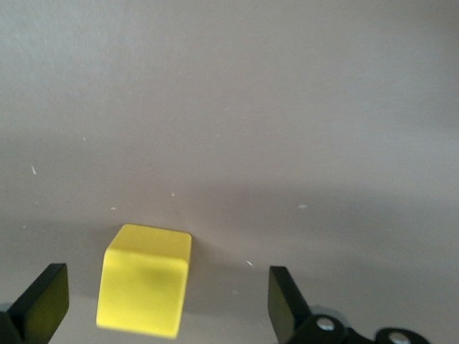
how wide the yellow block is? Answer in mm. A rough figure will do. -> 50
